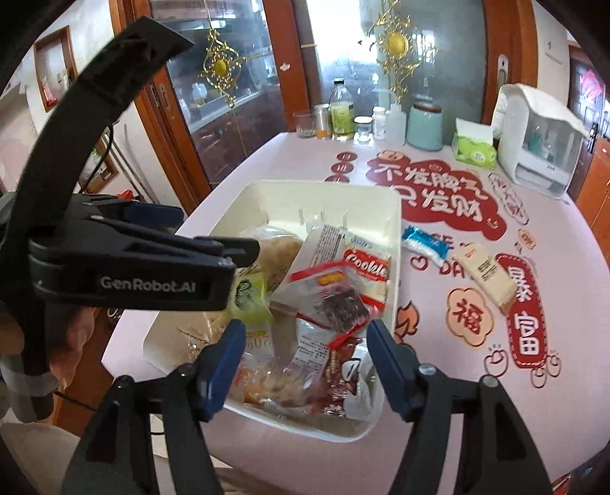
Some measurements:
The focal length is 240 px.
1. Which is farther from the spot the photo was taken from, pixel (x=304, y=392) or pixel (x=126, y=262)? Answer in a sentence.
Of pixel (x=304, y=392) and pixel (x=126, y=262), the more remote from the camera is pixel (x=304, y=392).
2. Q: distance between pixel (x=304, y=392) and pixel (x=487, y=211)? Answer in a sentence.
The direct distance between pixel (x=304, y=392) and pixel (x=487, y=211) works out to 0.483 m.
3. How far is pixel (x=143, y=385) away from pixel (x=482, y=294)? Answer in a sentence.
The real-world distance between pixel (x=143, y=385) and pixel (x=482, y=294) is approximately 0.384 m.
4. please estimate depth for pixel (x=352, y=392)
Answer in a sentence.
The depth of pixel (x=352, y=392) is 0.174 m.
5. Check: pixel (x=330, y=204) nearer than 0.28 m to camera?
no
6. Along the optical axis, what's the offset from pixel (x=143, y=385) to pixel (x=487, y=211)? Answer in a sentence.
Pixel (x=487, y=211) sits deeper in the scene than pixel (x=143, y=385), by 0.311 m.
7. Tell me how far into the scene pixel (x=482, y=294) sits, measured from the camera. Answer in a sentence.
As far as I can tell, pixel (x=482, y=294) is 0.270 m from the camera.
